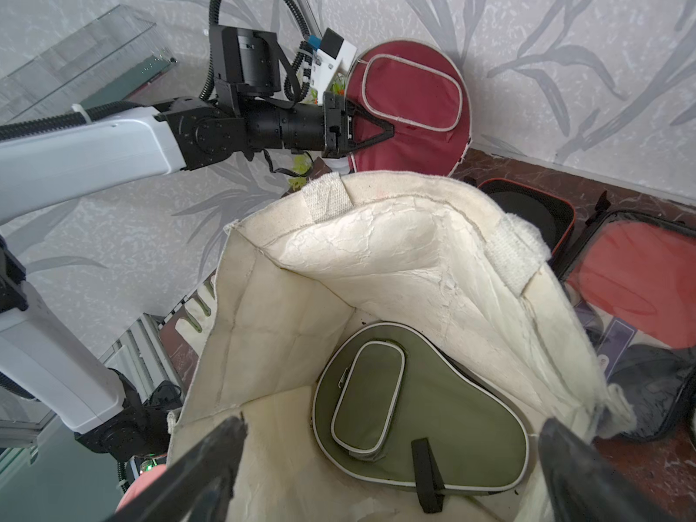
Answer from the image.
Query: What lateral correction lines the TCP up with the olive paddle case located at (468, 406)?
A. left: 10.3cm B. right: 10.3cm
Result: B
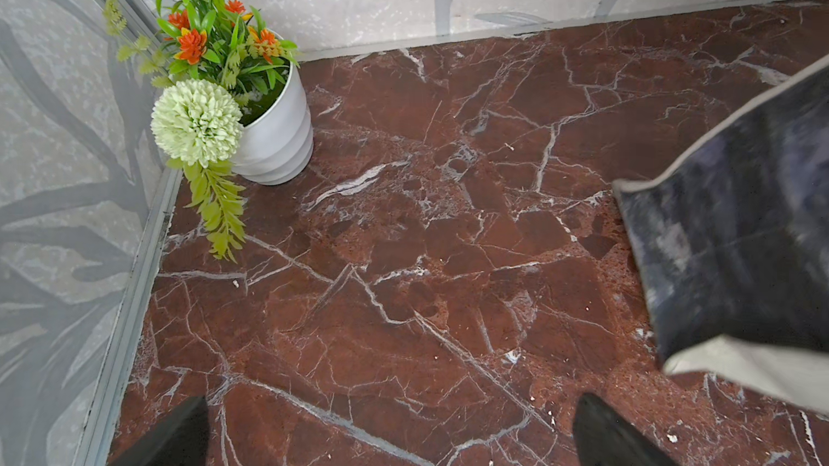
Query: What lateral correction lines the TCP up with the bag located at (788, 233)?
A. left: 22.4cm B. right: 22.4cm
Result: B
